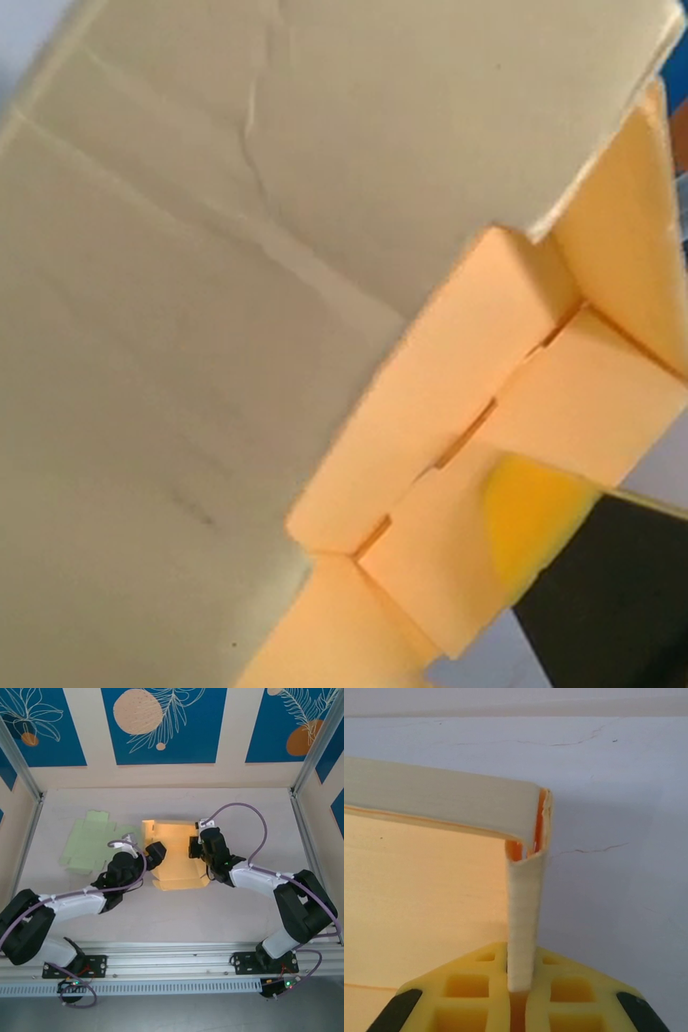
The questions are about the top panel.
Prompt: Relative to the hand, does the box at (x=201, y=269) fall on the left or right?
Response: Left, judging by the image.

